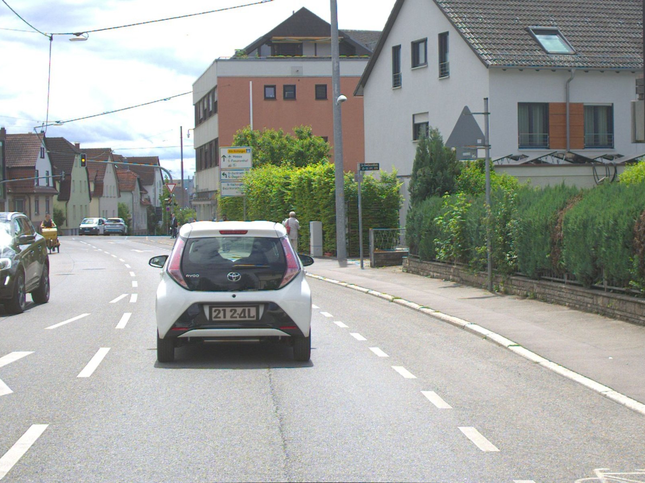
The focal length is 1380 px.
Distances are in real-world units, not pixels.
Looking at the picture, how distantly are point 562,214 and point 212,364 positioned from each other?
29.8 feet

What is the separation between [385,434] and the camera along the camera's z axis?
32.1 ft

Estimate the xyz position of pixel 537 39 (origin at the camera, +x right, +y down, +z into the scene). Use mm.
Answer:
(7801, -7303, 50206)

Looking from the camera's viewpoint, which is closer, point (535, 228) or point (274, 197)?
point (535, 228)

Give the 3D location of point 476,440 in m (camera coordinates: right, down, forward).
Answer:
(1.06, 1.37, 9.54)

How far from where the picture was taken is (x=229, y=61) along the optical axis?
79684 millimetres

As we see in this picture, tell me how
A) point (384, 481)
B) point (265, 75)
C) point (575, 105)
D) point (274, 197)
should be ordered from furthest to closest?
point (265, 75), point (274, 197), point (575, 105), point (384, 481)

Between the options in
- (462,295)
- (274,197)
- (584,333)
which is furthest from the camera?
(274,197)

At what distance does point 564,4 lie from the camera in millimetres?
53372

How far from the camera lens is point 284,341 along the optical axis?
44.6 feet

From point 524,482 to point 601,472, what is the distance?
573 mm

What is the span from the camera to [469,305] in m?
22.5

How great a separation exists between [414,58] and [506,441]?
46572mm

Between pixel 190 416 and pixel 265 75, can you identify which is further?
pixel 265 75

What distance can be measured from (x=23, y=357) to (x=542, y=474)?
26.4ft

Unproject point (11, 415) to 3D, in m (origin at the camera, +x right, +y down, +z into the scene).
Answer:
(-2.39, 1.33, 10.62)

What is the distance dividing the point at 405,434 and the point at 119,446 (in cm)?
206

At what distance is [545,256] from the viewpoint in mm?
22583

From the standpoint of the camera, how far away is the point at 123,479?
797 centimetres

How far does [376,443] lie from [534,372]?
4836 millimetres

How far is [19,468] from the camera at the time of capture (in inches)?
328

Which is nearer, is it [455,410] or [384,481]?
[384,481]

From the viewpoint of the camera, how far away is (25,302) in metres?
22.2
